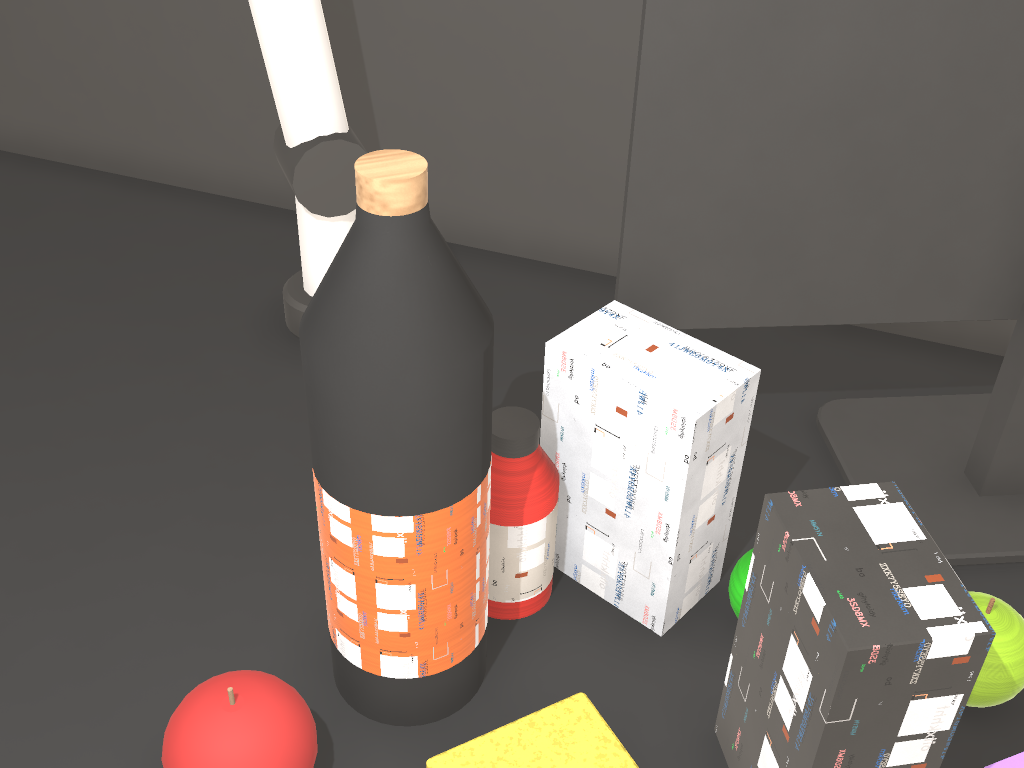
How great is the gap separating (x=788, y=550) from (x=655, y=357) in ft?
0.513

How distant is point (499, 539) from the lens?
2.084 feet

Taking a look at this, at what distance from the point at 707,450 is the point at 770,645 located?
117mm

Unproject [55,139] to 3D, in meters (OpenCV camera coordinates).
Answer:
(-0.465, -0.249, 1.142)

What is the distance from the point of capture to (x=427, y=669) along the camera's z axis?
1.920ft

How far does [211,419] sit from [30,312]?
0.226 m

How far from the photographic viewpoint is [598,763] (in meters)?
0.557

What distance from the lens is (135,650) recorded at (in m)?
0.647

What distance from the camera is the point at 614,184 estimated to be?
953mm

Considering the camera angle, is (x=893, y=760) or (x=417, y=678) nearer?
(x=893, y=760)

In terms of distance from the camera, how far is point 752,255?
661mm

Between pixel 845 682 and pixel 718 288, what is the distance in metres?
0.285

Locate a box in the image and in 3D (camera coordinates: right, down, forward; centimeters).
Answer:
(848,638), at (13.3, 10.0, 44.3)

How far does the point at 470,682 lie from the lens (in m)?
0.616

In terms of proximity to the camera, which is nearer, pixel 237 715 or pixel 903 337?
pixel 237 715

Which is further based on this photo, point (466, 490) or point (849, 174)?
point (849, 174)

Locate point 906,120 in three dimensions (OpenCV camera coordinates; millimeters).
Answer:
(218, -146, 619)

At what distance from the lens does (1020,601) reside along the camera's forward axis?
0.698m
